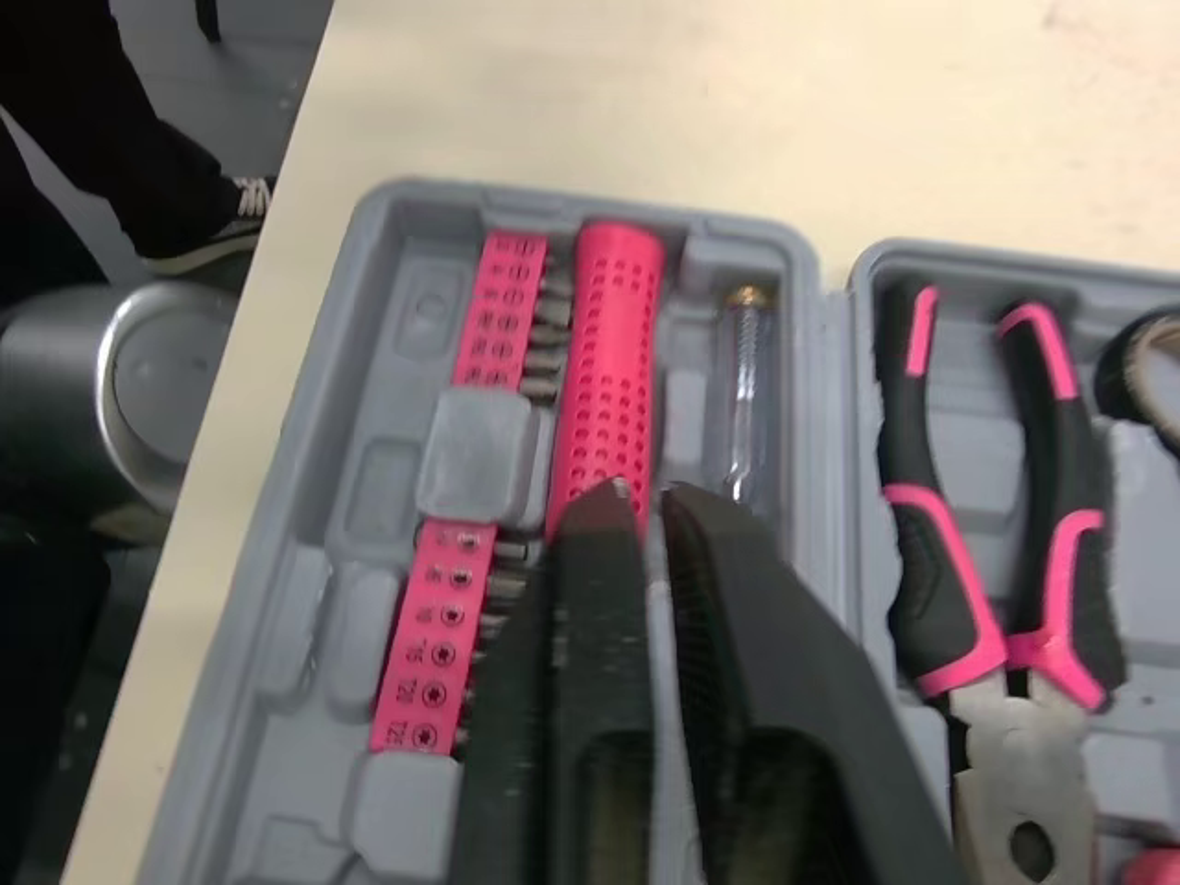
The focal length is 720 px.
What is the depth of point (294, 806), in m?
0.138
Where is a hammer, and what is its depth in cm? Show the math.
Position in the image: (613, 342)
Edge pixels: (565, 378), (653, 387)
Size in the image = sqrt((653 - 565)^2 + (387 - 378)^2) = 88 px
Physical size: about 2.1 cm
Distance from the camera = focal length * physical size / size in the image = 720 * 2.1 / 88 = 17.2 cm
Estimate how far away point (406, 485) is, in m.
0.166
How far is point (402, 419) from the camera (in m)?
0.174
